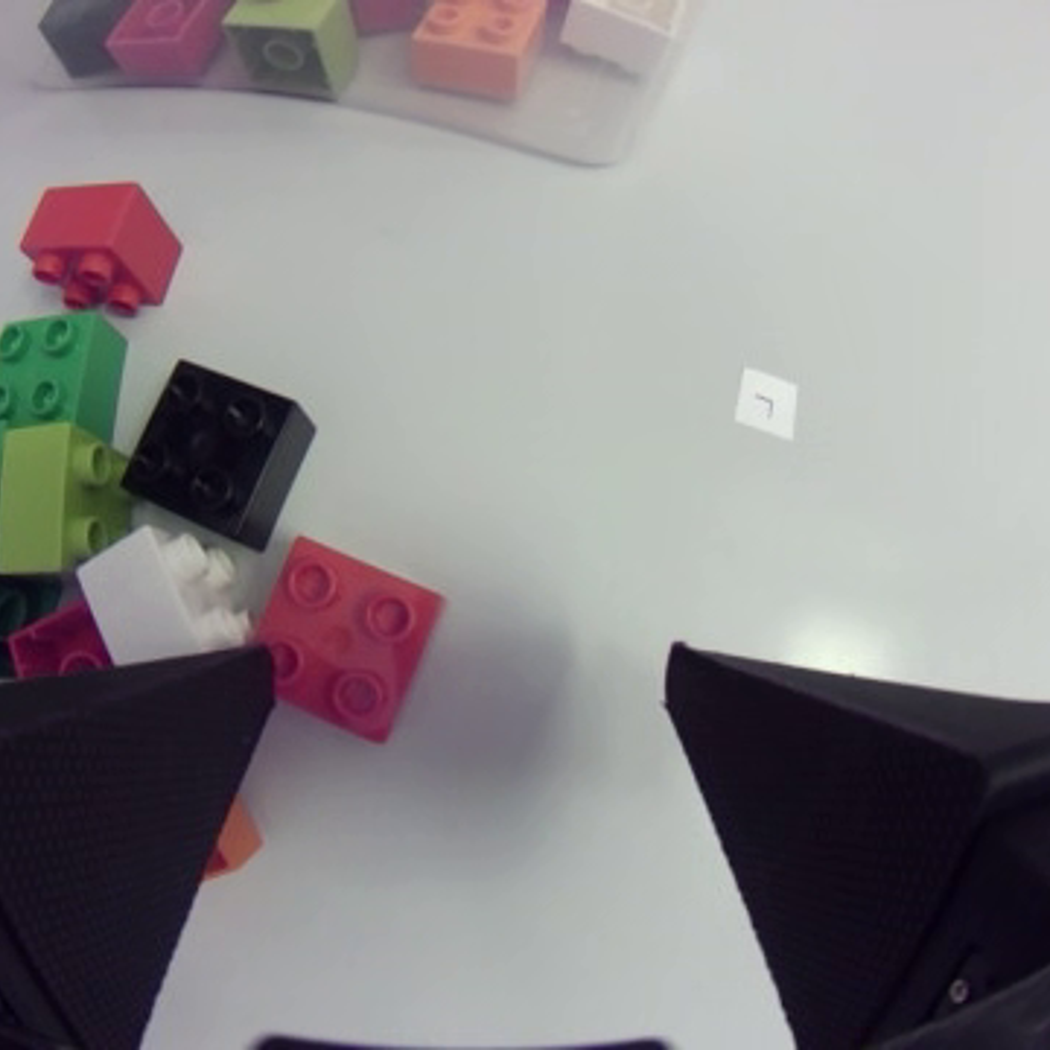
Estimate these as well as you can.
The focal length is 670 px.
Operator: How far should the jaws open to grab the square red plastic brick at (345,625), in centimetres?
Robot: 3.1
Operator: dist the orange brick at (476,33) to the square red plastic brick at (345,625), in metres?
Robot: 0.133
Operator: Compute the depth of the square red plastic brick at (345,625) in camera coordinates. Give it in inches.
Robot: 4.8
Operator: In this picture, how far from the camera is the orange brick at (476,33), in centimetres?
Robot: 12.7
